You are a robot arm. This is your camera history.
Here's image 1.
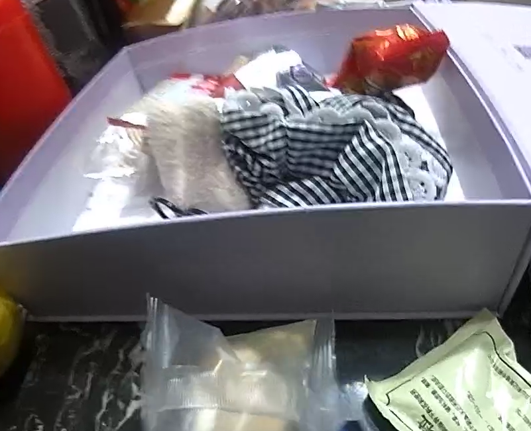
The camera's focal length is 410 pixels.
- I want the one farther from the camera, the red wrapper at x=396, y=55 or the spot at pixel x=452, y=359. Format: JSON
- {"answer": "red wrapper at x=396, y=55"}
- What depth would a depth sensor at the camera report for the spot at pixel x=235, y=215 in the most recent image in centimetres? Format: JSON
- {"answer_cm": 11.9}
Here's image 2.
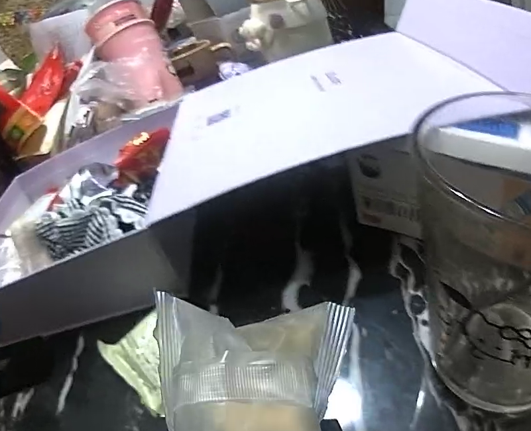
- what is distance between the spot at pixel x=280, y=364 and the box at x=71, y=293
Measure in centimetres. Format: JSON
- {"answer_cm": 18.7}
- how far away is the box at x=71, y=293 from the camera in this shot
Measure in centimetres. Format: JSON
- {"answer_cm": 24.5}
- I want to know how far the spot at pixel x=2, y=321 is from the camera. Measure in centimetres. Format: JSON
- {"answer_cm": 25.5}
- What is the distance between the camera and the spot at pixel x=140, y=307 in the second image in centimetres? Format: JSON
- {"answer_cm": 25.7}
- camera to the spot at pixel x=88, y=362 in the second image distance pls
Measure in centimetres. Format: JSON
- {"answer_cm": 23.4}
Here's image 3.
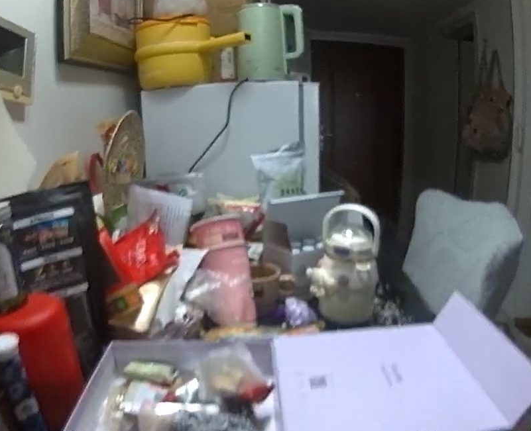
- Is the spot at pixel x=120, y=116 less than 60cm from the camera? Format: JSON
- {"answer": false}
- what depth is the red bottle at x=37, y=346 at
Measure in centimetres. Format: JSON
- {"answer_cm": 37.3}
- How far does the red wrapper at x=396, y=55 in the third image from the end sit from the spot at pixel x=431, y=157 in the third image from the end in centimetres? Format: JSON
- {"answer_cm": 5.8}
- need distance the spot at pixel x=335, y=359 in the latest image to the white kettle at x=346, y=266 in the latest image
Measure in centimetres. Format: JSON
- {"answer_cm": 21.1}
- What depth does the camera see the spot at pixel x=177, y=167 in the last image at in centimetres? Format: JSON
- {"answer_cm": 119.2}
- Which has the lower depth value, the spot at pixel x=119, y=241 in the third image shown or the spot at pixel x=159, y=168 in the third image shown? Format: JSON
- {"answer": "spot at pixel x=119, y=241 in the third image shown"}
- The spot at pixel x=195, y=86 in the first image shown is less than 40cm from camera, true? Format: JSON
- {"answer": true}
